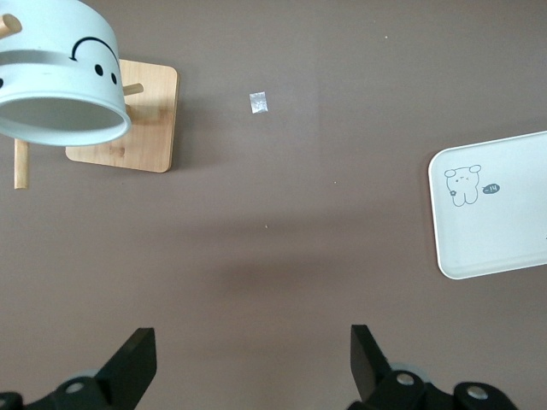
Query: Find the left/right offset of the cup @ (61, 77) relative to the tips of the gripper. A rough figure will do.
Result: Left by 14 cm
Query: Using the camera on my hand, how far up or down is the stand @ (155, 128) from where I point? A rough figure will do.
Result: Up by 15 cm
Query: The cup @ (61, 77): how far in front of the fingers, along the direction the hand points? A rough figure will do.
Result: 7 cm
Query: If I wanted my jaws lined up with the stand @ (155, 128), how far would I slide sideways? A rough figure will do.
Result: Left by 17 cm
Query: Give me the fingertip distance to the small white scrap @ (258, 102). A rough figure will do.
Result: 42 cm
Query: Distance the end effector must still advance to draw even with the stand @ (155, 128)? A rough figure will do.
Result: 35 cm
